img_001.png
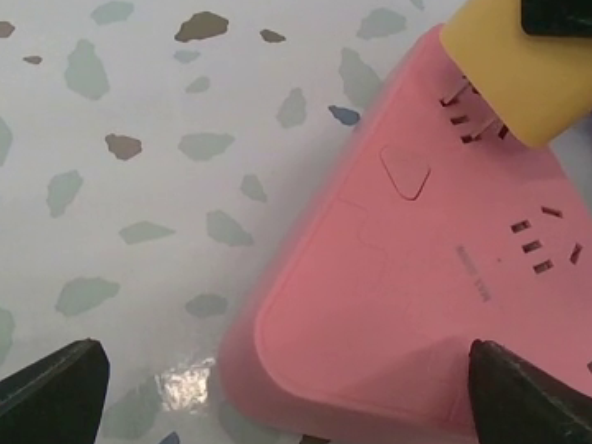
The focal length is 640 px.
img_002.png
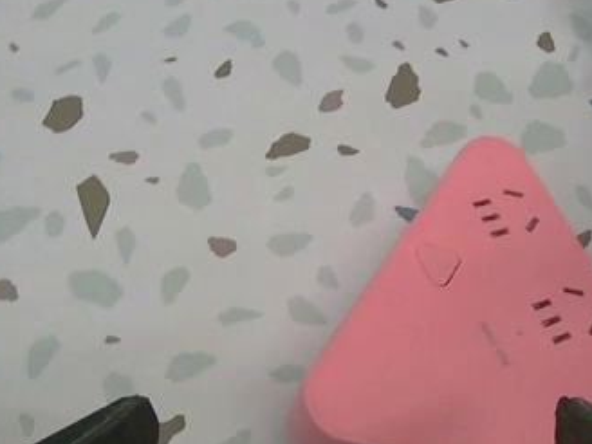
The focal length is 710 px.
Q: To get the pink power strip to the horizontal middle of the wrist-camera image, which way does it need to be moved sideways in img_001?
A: left
